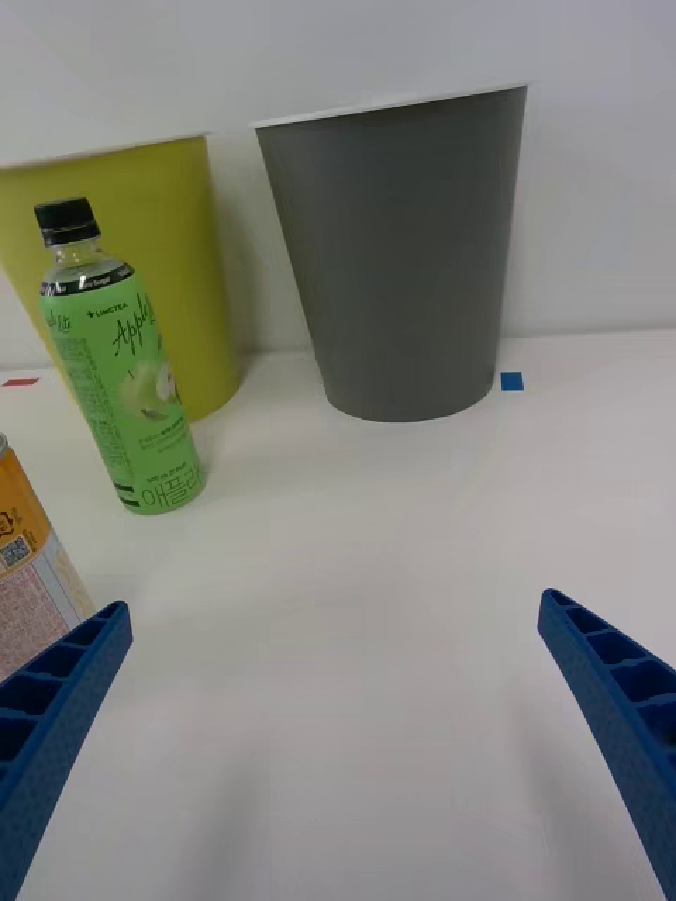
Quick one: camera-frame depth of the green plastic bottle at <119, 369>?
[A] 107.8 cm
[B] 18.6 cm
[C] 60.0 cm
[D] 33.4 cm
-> [D] 33.4 cm
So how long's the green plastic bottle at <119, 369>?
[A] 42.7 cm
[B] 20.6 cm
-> [B] 20.6 cm
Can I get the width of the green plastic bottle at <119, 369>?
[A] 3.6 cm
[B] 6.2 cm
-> [B] 6.2 cm
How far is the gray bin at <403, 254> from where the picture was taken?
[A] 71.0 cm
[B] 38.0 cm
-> [B] 38.0 cm
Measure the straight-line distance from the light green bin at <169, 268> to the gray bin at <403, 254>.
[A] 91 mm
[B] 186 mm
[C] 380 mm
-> [B] 186 mm
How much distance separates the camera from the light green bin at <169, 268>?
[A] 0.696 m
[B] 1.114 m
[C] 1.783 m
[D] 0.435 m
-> [D] 0.435 m
